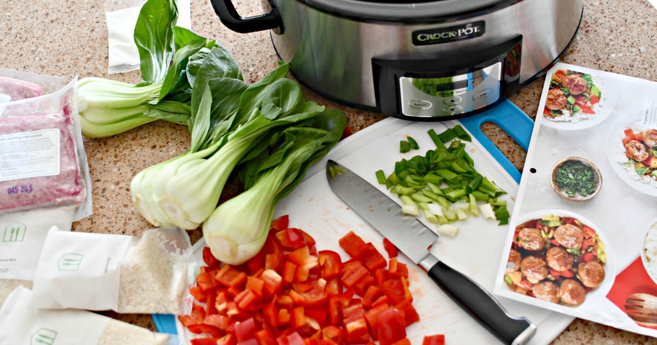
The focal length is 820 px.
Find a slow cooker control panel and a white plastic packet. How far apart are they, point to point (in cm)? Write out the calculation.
Slow cooker control panel: pixel (450, 92), depth ≈ 89.9 cm
White plastic packet: pixel (115, 271), depth ≈ 85.3 cm
Difference across the image ≈ 40.1 cm
Depth difference = 89.9 - 85.3 = 4.6 cm
Straight-line distance = √(difference across the image² + depth difference²) = √(40.1² + 4.6²) = 40.4 cm
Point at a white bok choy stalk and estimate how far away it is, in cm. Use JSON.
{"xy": [269, 185], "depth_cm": 87.5}
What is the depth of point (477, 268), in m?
0.86
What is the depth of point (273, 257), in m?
0.87
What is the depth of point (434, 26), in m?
0.83
